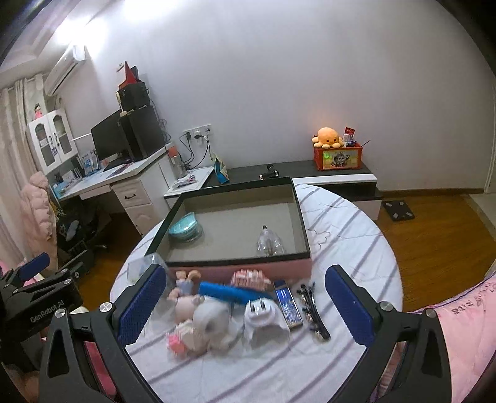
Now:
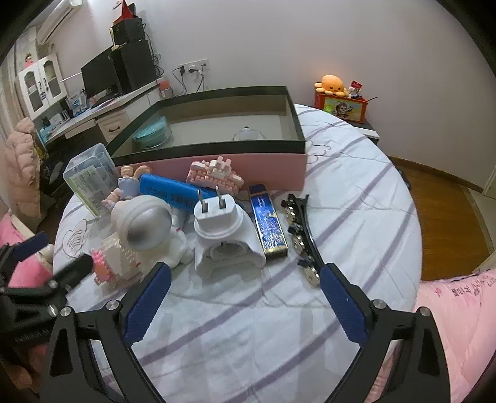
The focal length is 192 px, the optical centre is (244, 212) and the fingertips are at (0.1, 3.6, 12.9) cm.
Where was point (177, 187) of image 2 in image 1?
[227, 291]
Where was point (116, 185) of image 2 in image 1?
[173, 285]
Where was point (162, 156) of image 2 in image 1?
[208, 264]
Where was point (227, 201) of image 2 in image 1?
[266, 304]
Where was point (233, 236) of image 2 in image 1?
[271, 322]
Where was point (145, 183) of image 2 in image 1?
[204, 289]
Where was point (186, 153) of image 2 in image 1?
[228, 264]
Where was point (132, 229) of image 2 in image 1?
[209, 325]
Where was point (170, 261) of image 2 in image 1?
[231, 338]
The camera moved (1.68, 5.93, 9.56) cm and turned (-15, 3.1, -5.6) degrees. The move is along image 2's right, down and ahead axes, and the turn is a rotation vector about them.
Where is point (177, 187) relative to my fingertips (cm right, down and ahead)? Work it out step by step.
Same point in image 1: (227, 291)
Lens distortion: too large to triangulate
Estimated depth ~ 16.5 cm
Right of the camera ~ -6.1 cm
Down from the camera ~ -2.3 cm
From the fingertips = (right, down, depth) - fingertips = (-6.1, -2.3, 16.5) - (0.1, 3.6, 12.9) = (-6.2, -5.9, 3.6) cm
Between the fingers? no
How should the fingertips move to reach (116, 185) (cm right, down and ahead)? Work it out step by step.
Same point in image 1: (173, 285)
Lens distortion: too large to triangulate
Estimated depth ~ 18.9 cm
Right of the camera ~ -15.3 cm
Down from the camera ~ -3.2 cm
From the fingertips = (right, down, depth) - fingertips = (-15.3, -3.2, 18.9) - (0.1, 3.6, 12.9) = (-15.4, -6.8, 6.0) cm
Between the fingers? no
